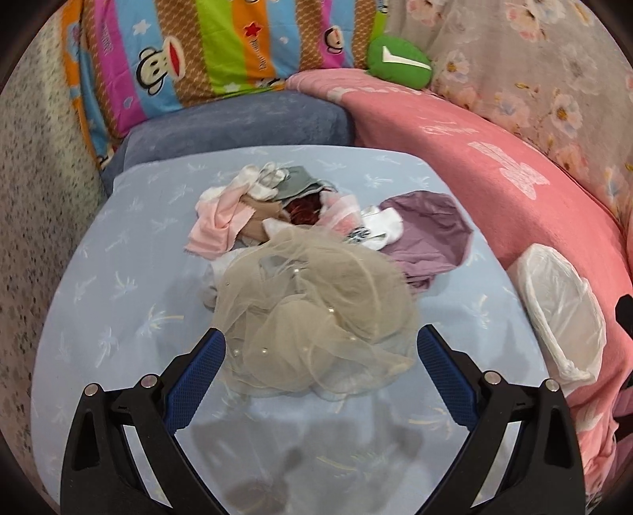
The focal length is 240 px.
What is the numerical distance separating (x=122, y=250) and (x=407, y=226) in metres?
0.39

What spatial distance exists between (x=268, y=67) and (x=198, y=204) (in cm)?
84.0

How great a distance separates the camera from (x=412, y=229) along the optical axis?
11.16 inches

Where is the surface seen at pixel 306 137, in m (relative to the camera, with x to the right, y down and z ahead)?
(-0.046, -0.373, 0.679)

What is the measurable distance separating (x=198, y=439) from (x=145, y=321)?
0.13 meters

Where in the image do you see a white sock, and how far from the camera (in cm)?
(379, 229), 25.6 cm

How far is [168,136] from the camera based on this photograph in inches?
19.28

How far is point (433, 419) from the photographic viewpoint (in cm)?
16.0

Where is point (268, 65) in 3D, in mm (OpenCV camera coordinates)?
(-216, -781, 735)

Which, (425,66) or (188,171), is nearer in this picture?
(188,171)

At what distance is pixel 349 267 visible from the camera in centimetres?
17.4

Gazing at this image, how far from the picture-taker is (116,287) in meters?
0.22

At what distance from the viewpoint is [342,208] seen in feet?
0.81

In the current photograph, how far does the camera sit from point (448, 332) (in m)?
0.21

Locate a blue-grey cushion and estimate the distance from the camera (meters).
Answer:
[237,123], 0.573 meters

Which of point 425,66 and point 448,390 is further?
point 425,66

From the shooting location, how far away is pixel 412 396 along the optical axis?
0.17 metres

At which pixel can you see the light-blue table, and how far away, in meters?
(118, 300), 0.206 meters

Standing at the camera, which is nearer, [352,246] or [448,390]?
[448,390]

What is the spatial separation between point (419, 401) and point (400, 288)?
10.3cm
